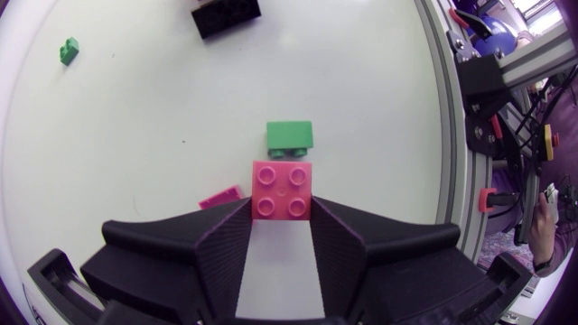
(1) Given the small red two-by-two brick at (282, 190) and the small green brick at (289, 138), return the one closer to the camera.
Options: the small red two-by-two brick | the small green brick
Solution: the small red two-by-two brick
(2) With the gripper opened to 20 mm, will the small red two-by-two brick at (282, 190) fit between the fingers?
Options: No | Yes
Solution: No
